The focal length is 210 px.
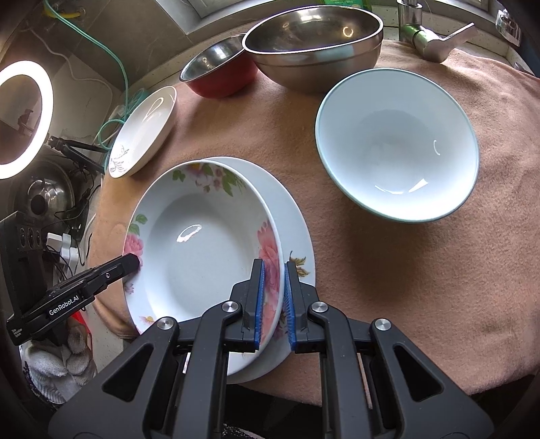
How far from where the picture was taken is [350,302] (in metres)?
0.135

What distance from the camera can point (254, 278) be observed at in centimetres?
9.9

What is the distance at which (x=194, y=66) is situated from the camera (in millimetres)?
233

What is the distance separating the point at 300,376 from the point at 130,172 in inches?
12.49

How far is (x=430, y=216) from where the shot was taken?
0.277 ft

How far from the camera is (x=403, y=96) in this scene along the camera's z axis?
0.110 meters

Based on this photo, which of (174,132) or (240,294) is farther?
(174,132)

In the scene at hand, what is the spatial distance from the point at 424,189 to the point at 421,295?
0.251ft

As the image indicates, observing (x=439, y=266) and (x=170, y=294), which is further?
(x=170, y=294)

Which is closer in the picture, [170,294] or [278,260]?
[278,260]

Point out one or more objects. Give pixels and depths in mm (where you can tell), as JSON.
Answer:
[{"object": "flatter white plate", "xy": [294, 216], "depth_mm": 136}, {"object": "pale green bowl", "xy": [398, 145], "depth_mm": 130}, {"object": "pink-flowered deep plate", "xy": [203, 250], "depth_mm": 173}, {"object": "ring light", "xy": [24, 118]}, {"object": "large steel bowl", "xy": [314, 44], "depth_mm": 174}, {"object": "white oval plate", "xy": [145, 133], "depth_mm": 303}]

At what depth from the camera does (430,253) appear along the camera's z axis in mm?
121

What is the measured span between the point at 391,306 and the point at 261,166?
162mm

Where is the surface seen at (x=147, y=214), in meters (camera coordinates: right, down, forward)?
(-0.124, 0.001, 0.183)

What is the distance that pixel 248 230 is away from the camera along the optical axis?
0.493ft

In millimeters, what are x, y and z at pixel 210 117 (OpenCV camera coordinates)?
(-79, -124, 242)

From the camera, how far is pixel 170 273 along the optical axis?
0.180 metres

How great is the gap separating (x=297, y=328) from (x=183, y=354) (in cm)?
4.7
